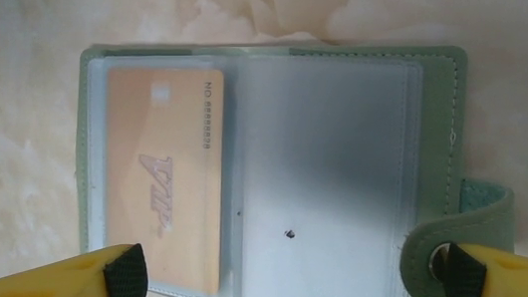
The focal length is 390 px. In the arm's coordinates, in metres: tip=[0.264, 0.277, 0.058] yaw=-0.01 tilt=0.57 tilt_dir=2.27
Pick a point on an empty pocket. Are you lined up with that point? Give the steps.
Empty pocket: at (324, 172)
Where the gripper would land: (342, 218)
Offset right in the picture: about -0.006 m
Offset up in the picture: about 0.015 m
Picture right, in the arm's axes = (cos(yaw), sin(yaw)) = (cos(-0.01), sin(-0.01)) = (1.000, -0.010)
Picture up, in the arm's axes = (-sin(yaw), cos(yaw)) = (0.010, 1.000)
Move = offset right * picture right + offset up * picture up = -0.006 * (1.000, -0.010) + 0.015 * (0.010, 1.000) = (-0.006, 0.015) m
Target = tip + move = (0.264, 0.277) + (-0.006, 0.015) = (0.258, 0.292) m
Length of the move = sqrt((-0.006)^2 + 0.015^2) = 0.016 m
Lined up (within 0.02 m)? 0.016 < 0.02, so yes
